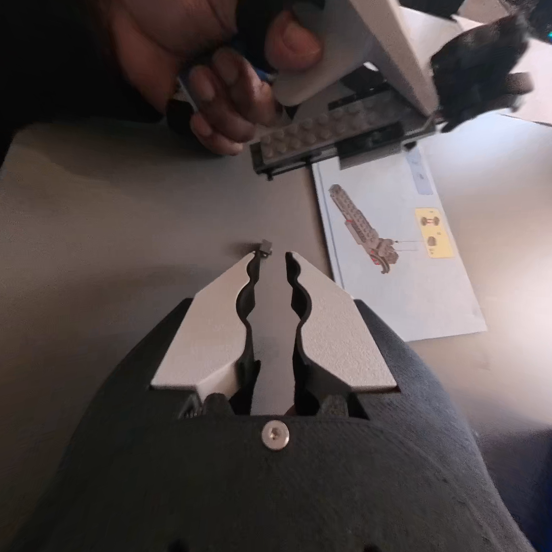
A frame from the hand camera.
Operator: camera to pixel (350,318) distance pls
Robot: ~87 mm
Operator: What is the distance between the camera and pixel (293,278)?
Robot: ~129 mm
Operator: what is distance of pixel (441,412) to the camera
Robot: ~59 mm
